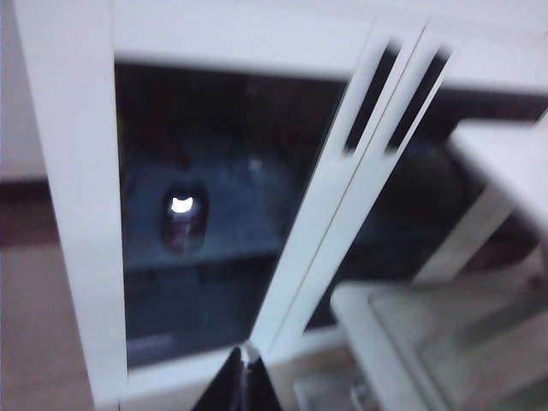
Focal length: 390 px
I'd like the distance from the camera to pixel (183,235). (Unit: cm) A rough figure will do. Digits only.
59

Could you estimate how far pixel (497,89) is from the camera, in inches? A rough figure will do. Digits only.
22

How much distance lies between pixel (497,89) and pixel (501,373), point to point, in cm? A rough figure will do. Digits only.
48

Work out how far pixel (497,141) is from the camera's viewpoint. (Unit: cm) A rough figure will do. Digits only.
49

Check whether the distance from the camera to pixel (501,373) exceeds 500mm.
yes

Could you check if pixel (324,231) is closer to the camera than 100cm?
yes

